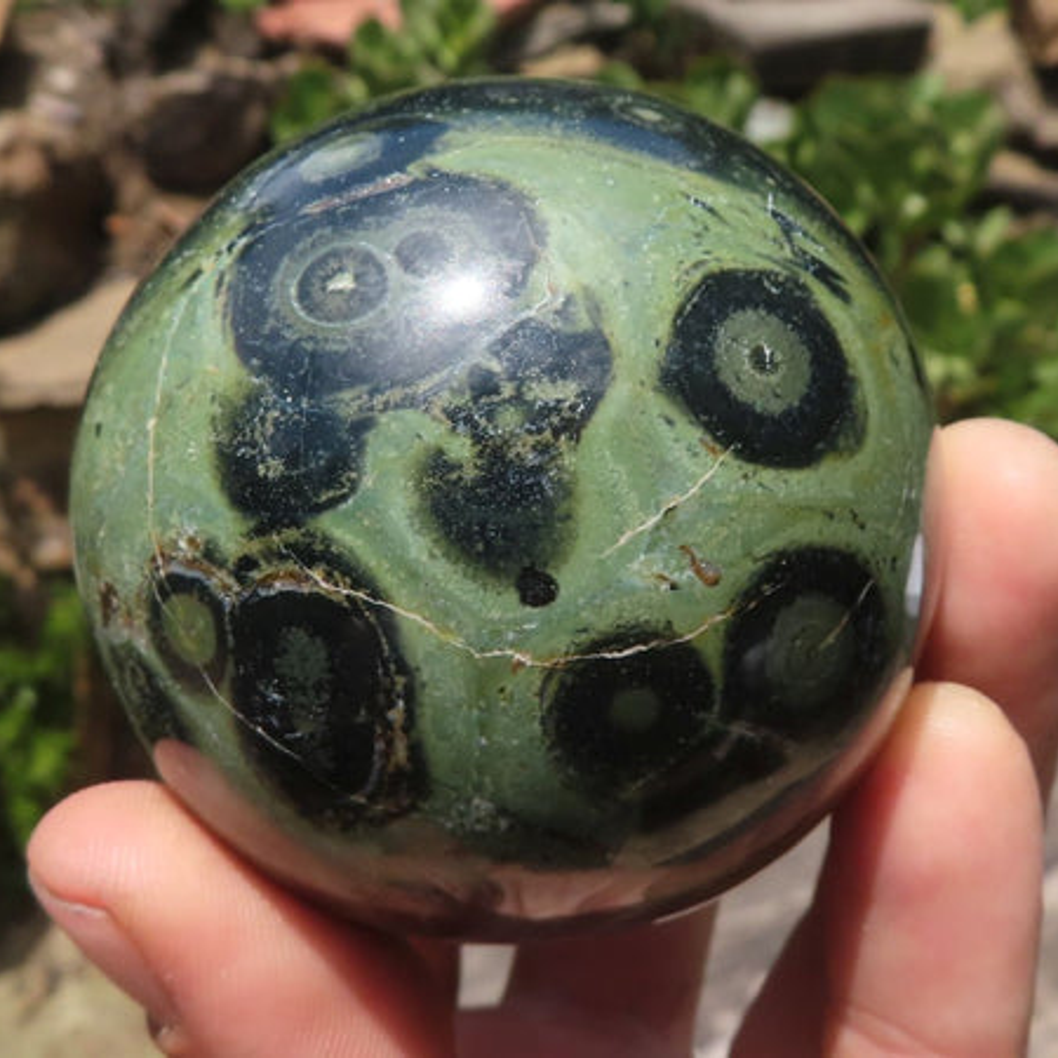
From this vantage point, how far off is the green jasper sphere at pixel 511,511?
17.4 cm
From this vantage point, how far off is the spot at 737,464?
17.8 cm
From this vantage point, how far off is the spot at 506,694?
17.6 cm
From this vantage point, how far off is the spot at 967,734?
20.0 cm
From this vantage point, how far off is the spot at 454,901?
18.5 cm
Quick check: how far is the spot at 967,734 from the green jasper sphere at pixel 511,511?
4.9 cm
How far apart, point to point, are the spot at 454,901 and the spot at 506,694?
1.9 cm
